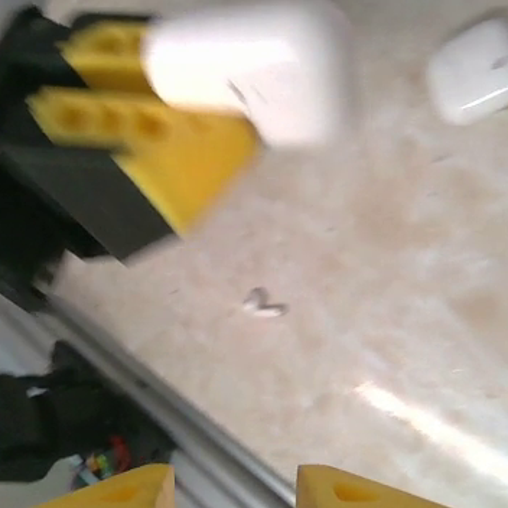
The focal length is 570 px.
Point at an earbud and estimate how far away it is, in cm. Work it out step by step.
Position in the image: (269, 61)
Edges: (154, 89), (353, 64)
Apparent span = √((353 - 154)² + (89 - 64)²) = 201 px
Real span ≈ 5.6 cm
Depth = focal length · real span / apparent span = 570 · 5.6 / 201 = 15.9 cm
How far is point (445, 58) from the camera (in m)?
0.290
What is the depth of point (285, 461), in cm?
39.8
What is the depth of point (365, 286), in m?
0.350
